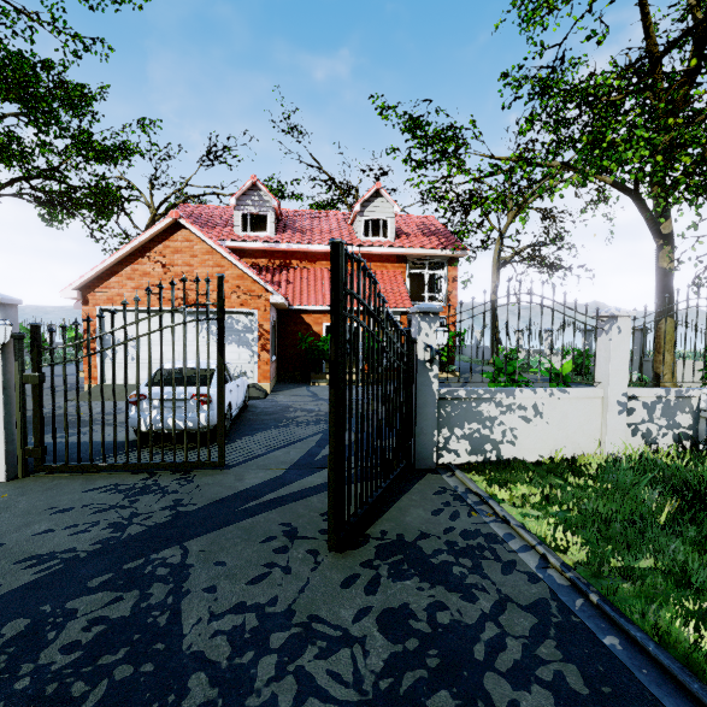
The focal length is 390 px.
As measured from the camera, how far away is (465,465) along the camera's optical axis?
6.36 meters

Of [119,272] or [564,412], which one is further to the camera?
[119,272]

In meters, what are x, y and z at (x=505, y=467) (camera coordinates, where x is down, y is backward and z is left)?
(1.87, -6.35, -2.48)

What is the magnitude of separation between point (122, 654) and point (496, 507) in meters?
3.95

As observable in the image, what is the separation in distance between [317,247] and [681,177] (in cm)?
1330

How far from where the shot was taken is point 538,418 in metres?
6.53

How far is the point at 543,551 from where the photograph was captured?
3793 mm

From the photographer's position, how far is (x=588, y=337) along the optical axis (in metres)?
20.8

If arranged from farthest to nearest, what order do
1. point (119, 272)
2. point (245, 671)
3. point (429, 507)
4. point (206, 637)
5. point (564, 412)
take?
1. point (119, 272)
2. point (564, 412)
3. point (429, 507)
4. point (206, 637)
5. point (245, 671)

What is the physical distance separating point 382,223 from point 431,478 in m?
16.4

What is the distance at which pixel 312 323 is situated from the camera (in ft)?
56.6

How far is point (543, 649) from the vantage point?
2.65 m

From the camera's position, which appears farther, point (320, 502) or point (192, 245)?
point (192, 245)

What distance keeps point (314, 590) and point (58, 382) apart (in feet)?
55.0

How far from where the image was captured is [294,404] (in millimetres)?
11415

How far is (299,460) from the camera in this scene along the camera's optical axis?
20.9 ft

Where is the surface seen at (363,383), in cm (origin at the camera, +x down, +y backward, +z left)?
(32, -420, -10)

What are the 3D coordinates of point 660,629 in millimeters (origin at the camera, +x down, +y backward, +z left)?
(1972, -2799, -2196)

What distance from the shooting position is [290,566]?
3490mm

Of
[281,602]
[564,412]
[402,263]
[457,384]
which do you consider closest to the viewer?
[281,602]

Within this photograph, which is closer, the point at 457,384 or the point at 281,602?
the point at 281,602

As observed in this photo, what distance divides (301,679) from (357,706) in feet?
1.22

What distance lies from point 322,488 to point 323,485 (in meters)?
0.08
